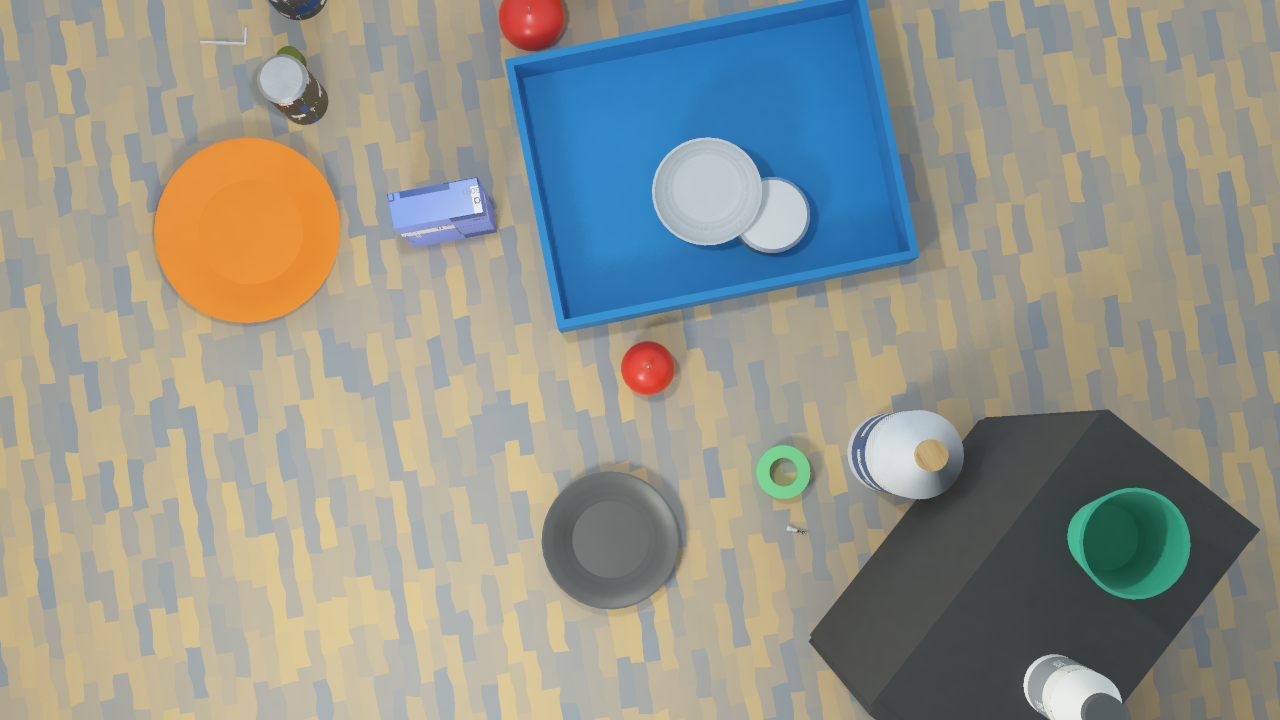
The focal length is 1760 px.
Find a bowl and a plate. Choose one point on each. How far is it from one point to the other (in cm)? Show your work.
Bowl: at (707, 191), depth ≈ 194.0 cm
Plate: at (247, 230), depth ≈ 197.6 cm
Offset across the image ≈ 51.8 cm
Depth offset = 197.6 - 194.0 = 3.6 cm
Total distance = √(offset across the image² + depth offset²) = √(51.8² + 3.6²) = 51.9 cm
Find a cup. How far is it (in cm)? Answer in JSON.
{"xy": [1131, 542], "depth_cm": 144.1}
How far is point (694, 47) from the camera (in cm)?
198.6
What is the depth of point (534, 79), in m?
1.985
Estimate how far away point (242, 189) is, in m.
1.978
